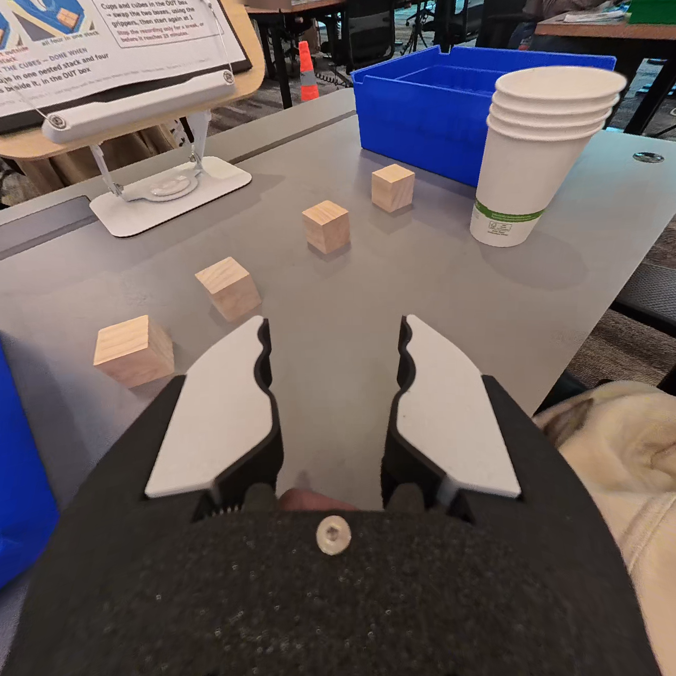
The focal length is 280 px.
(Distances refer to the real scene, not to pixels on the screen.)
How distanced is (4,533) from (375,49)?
344.9 cm

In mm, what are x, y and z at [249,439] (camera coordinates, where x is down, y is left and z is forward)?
(25, 22, 70)

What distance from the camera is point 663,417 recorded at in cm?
26.0

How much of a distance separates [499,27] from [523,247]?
2.05 metres

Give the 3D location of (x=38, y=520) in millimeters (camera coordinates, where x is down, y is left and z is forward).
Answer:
(105, 173, 163)

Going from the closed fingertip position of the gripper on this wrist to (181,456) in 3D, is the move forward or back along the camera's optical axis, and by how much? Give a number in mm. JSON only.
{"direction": "back", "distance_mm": 78}

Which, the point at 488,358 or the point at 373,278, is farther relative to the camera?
the point at 373,278

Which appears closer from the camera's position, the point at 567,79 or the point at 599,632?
the point at 599,632

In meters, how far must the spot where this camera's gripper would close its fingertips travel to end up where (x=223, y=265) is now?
0.18

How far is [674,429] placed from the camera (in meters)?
0.26

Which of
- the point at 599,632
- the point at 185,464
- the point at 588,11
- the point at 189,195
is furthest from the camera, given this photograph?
the point at 588,11

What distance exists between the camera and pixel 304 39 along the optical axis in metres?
3.99

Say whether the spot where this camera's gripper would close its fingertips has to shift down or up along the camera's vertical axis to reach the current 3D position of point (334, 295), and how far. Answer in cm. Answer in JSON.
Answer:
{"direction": "up", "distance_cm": 3.4}

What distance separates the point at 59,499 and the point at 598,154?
734mm

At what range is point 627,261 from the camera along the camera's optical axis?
0.28 meters

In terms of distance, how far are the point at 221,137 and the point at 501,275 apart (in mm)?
638

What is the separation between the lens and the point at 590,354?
1.04 m

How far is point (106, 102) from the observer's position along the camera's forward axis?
289mm

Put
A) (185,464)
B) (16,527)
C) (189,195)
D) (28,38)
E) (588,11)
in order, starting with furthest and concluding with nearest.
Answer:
1. (588,11)
2. (189,195)
3. (28,38)
4. (16,527)
5. (185,464)

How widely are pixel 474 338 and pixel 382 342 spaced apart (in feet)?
0.26

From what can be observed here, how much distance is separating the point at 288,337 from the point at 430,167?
358mm

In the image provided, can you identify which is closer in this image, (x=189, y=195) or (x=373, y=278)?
(x=373, y=278)

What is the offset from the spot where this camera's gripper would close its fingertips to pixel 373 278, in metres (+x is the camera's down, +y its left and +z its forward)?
(-0.054, -0.039, 0.158)

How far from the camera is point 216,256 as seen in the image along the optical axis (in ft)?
1.14

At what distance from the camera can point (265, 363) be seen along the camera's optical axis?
0.10 meters

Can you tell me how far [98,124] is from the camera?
0.29 m

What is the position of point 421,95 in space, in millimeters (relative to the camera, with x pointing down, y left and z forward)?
(-316, -108, 369)
